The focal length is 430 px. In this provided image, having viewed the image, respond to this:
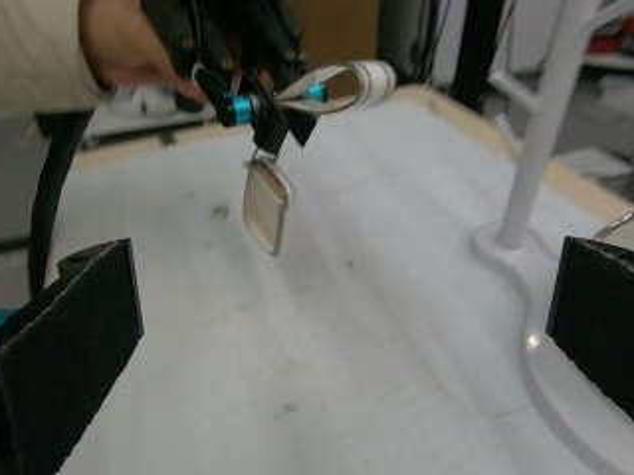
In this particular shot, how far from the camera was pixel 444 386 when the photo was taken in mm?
287

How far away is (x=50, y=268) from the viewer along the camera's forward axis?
15.58 inches

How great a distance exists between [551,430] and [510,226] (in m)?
0.161

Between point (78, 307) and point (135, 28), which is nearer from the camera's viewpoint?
point (78, 307)

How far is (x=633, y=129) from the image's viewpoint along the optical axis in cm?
205.9

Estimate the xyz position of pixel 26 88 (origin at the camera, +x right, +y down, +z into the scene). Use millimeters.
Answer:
(-203, -104, 289)

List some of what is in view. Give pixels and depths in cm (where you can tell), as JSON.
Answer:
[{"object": "small metal tag", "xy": [266, 206], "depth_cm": 25.6}, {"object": "white strap", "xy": [343, 84]}]

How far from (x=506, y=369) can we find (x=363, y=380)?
0.318 feet

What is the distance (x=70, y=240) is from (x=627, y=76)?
3.131 m

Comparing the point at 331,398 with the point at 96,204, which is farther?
the point at 96,204

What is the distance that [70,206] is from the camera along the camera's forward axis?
469 mm

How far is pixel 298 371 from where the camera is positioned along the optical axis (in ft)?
0.978

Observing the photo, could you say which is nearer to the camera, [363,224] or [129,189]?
[363,224]

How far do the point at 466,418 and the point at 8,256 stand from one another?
150.3 cm

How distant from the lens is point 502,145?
583 mm

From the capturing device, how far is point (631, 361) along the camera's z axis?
0.230 feet

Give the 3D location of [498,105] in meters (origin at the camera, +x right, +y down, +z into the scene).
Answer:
(0.680, -0.497, 1.651)

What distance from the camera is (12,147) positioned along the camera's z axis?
6.680 feet
